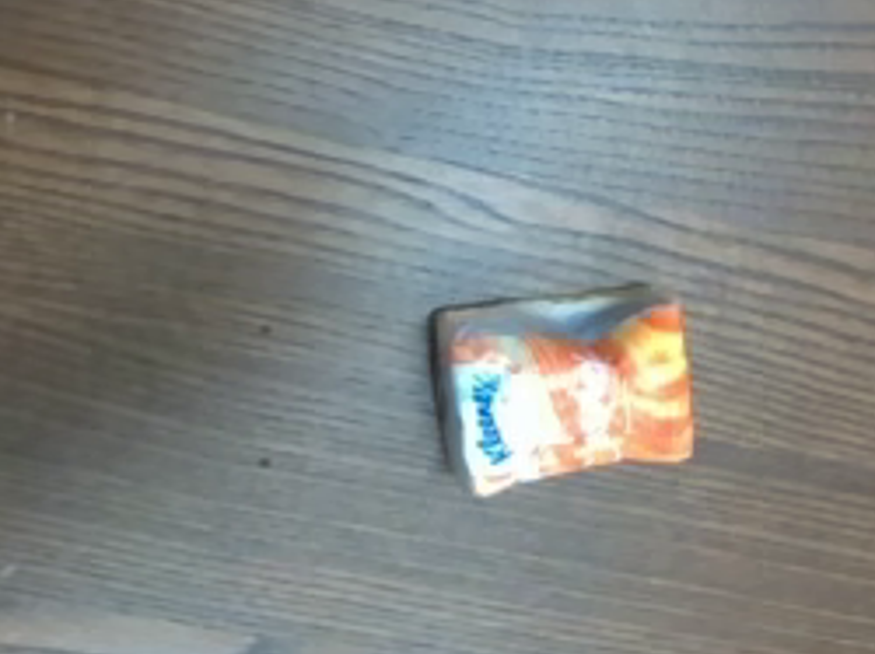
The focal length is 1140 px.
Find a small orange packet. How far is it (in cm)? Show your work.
Pixel: (561, 368)
Edge pixels: (439, 405), (689, 372)
Apparent span = √((689 − 439)² + (405 − 372)²) = 252 px
Actual span ≈ 7.7 cm
Depth = focal length × actual span ÷ apparent span = 1140 × 7.7 ÷ 252 = 34.8 cm
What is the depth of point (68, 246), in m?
0.345
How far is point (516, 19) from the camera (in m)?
0.356
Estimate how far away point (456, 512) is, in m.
0.374
